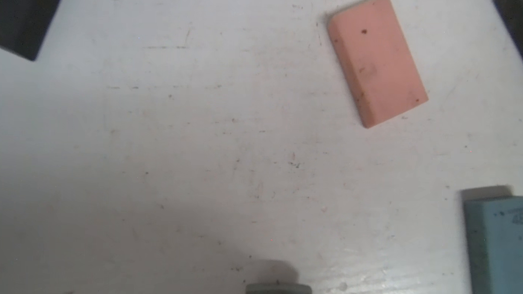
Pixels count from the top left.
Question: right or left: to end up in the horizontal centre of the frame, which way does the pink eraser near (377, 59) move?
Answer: left

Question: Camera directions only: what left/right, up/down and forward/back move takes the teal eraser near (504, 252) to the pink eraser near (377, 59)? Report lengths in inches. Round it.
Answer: 2 in to the left, 3 in up, 0 in back

